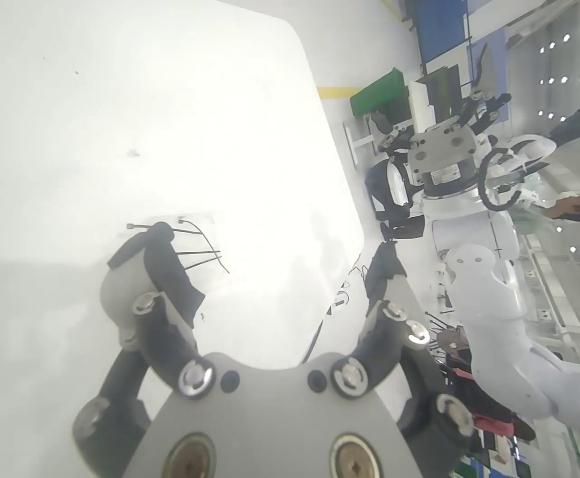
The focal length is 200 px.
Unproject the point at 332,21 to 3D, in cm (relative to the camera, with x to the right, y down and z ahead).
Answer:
(58.2, -233.8, 218.6)

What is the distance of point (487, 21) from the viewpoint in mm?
5224

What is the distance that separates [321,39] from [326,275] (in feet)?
8.278

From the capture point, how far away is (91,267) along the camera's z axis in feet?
0.640

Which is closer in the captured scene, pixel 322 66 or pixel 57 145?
pixel 57 145

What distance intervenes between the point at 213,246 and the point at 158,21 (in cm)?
29.8

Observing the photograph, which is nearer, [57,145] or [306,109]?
[57,145]

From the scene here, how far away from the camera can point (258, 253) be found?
341mm

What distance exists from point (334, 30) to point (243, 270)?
304.9cm

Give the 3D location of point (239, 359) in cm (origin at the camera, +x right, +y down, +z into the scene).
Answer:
(-5.7, 17.8, 29.5)

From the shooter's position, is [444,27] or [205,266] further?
[444,27]

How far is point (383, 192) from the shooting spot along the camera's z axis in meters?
2.347

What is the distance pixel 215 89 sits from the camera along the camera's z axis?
0.313 meters

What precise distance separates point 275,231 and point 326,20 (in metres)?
2.860

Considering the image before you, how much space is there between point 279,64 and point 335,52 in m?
2.460

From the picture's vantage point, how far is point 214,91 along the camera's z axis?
310mm

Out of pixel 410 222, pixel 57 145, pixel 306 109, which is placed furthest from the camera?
pixel 410 222

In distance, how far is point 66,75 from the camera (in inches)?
7.70

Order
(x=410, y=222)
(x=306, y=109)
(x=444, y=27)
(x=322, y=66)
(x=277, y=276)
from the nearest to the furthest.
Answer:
(x=277, y=276)
(x=306, y=109)
(x=322, y=66)
(x=410, y=222)
(x=444, y=27)

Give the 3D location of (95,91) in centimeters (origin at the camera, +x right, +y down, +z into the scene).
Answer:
(-19.1, -15.2, 21.0)

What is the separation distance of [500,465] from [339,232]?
287.50 inches

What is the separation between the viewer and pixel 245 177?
1.110 feet

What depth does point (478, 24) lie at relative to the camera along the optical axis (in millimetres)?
5333
